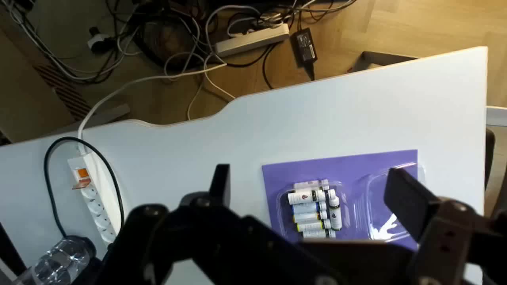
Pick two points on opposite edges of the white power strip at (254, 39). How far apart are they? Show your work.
Real size ≈ 33.1 cm
Edge pixels: (216, 50), (288, 30)
Apparent size = √((288 - 216)² + (50 - 30)²) = 75 px
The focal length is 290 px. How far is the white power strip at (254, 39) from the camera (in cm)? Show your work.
Depth = focal length × real size / apparent size = 290 × 33.1 / 75 = 128.0 cm
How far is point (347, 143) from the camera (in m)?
0.61
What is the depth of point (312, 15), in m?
1.29
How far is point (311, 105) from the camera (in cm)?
59.2
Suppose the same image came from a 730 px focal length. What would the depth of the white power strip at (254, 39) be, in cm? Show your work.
Depth = focal length × real size / apparent size = 730 × 33.1 / 75 = 322.2 cm
